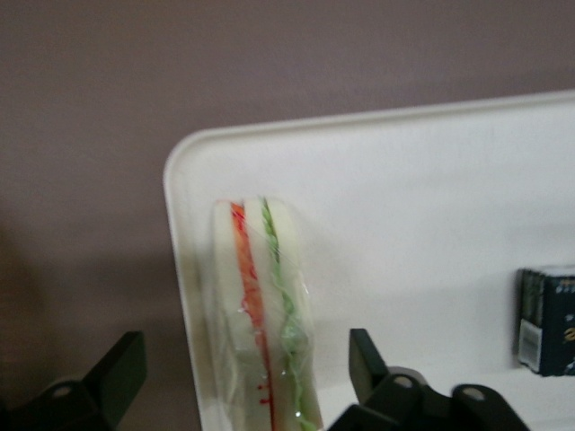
1. 4.7 inches: is point [43, 212] farther than that from the camera?
Yep.
2. In the actual world, point [393, 293] is how far from point [205, 22]?
9.1 inches.
3. Figure out whether point [219, 250] or point [393, 293] is nearer the camera.
Point [219, 250].
4. Along the viewing direction, how far away is point [429, 355]?
10.4 inches.
5. the depth at point [384, 336]?
10.3 inches.
6. the depth at point [205, 22]?
9.2 inches.
7. Estimate the camera's range to point [154, 53].
9.2 inches.
